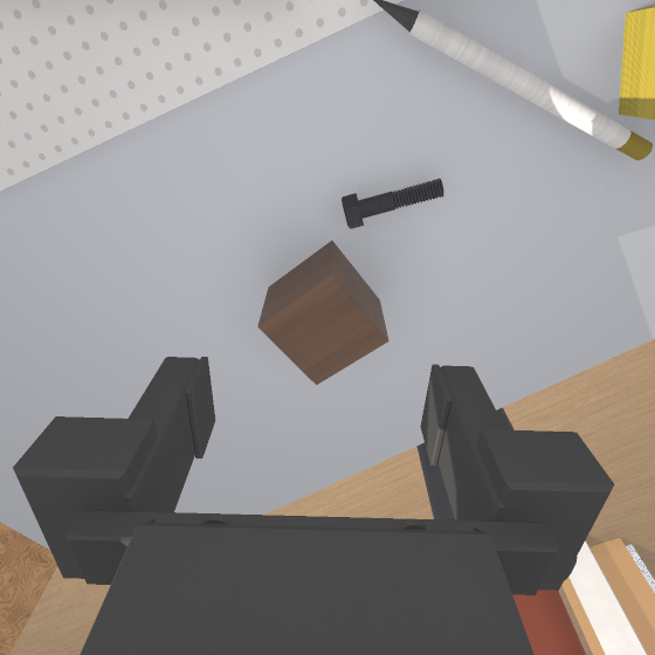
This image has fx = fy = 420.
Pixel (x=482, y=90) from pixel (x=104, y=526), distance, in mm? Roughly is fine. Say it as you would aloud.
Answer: one hundred eighty-two millimetres
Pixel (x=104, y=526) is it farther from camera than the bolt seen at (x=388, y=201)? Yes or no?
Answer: no
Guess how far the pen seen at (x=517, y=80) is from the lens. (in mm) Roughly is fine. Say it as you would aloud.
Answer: one hundred fifty-three millimetres
